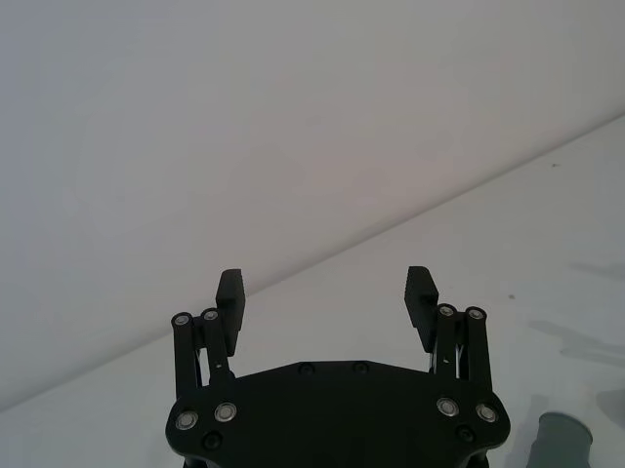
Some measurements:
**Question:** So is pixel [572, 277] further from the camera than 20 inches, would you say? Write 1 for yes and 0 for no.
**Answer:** 0

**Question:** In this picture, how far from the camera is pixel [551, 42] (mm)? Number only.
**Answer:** 456

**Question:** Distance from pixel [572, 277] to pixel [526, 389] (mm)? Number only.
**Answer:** 126

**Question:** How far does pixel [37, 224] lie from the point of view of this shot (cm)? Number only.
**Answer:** 24.7

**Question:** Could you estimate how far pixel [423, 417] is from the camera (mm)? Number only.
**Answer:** 88

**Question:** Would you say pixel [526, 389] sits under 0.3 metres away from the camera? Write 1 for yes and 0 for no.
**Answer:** 1

